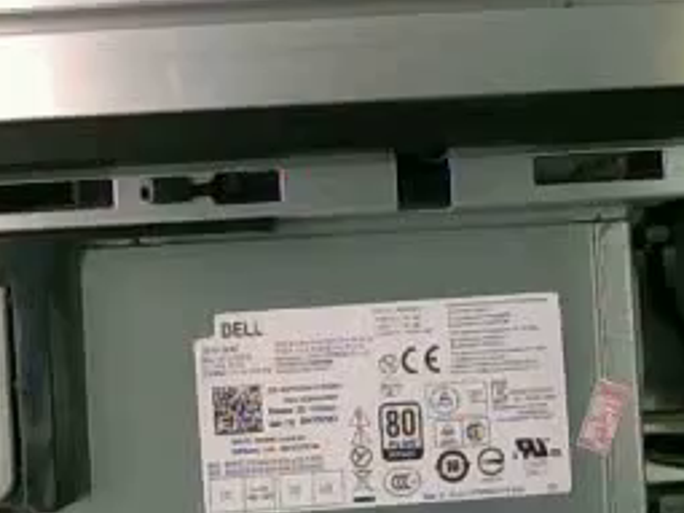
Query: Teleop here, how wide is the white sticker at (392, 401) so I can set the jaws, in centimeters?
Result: 4.2cm
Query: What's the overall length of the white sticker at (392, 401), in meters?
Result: 0.077m
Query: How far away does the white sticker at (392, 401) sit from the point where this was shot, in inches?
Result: 8.8in
